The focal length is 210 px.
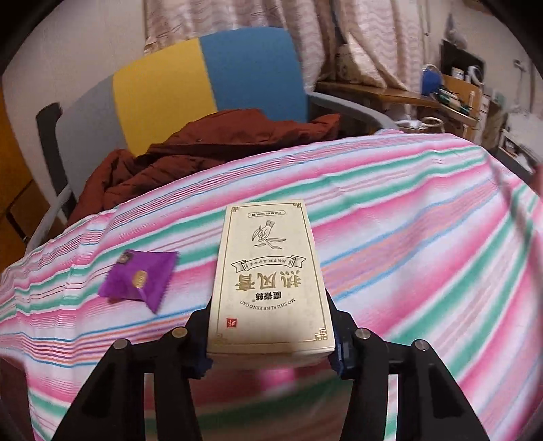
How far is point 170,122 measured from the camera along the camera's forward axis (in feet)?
2.035

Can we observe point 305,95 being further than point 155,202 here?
Yes

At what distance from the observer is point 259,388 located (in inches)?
3.81

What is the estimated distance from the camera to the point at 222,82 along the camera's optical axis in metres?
0.595

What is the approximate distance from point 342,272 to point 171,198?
0.707 ft

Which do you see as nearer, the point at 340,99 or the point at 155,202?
the point at 155,202

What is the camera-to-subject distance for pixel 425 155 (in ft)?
0.827

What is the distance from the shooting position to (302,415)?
0.082 m

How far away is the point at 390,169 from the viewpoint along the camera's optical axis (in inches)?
9.06

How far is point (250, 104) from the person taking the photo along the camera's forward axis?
67.0 cm

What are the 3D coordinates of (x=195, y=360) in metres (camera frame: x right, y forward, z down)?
(-0.027, 0.063, 0.045)

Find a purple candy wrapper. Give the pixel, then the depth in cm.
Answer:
(139, 280), 12.9 cm

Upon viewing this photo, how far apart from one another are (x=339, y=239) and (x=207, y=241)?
0.377ft

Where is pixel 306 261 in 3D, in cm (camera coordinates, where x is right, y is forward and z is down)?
(1.6, 9.1, 1.1)

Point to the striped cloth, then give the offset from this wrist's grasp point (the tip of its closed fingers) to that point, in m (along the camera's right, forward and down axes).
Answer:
(407,237), offset (0.119, 0.025, -0.036)

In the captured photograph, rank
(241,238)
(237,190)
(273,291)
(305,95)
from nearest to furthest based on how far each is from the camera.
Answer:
1. (273,291)
2. (241,238)
3. (237,190)
4. (305,95)

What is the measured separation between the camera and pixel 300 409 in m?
0.085

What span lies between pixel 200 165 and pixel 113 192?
20.5 cm

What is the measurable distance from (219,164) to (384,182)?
0.919 ft
